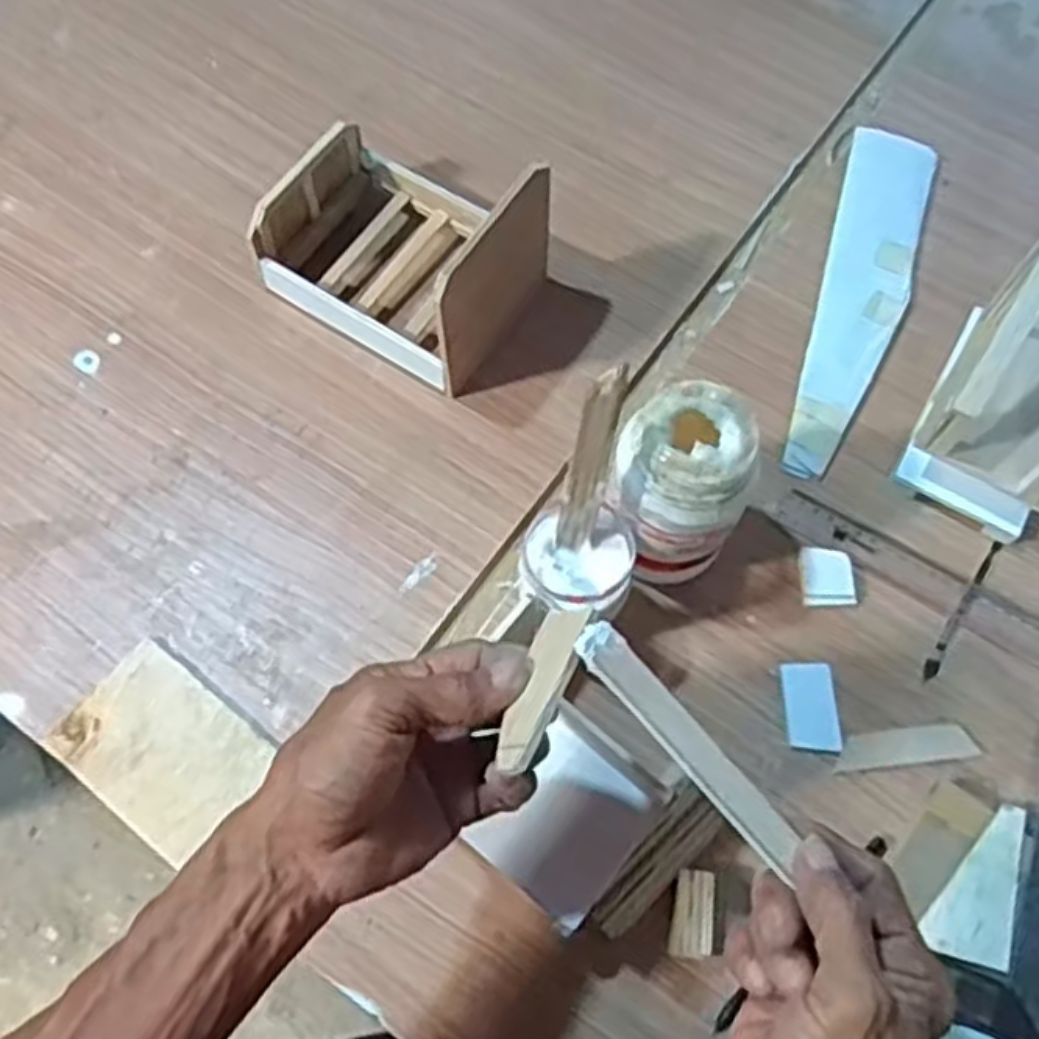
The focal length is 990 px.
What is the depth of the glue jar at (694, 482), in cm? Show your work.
Endpoints: (686, 379), (685, 582)
Physical size ≈ 11.8 cm
Size in the image = √((686 − 685)² + (582 − 379)²) = 203 px
Depth = focal length × physical size ÷ size in the image = 990 × 11.8 ÷ 203 = 57.5 cm
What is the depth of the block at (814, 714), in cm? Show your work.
Endpoints: (805, 662), (816, 753)
Physical size ≈ 5.5 cm
Size in the image = √((816 − 805)² + (753 − 662)²) = 92 px
Depth = focal length × physical size ÷ size in the image = 990 × 5.5 ÷ 92 = 59.2 cm
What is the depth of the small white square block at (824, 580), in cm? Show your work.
Endpoints: (826, 548), (826, 607)
Physical size ≈ 3.7 cm
Size in the image = 607 − 548 = 59 px
Depth = focal length × physical size ÷ size in the image = 990 × 3.7 ÷ 59 = 62.1 cm
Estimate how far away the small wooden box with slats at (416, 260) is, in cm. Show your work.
Endpoints: (294, 164), (533, 302)
Physical size ≈ 18.2 cm
Size in the image = √((533 − 294)² + (302 − 164)²) = 276 px
Depth = focal length × physical size ÷ size in the image = 990 × 18.2 ÷ 276 = 65.3 cm
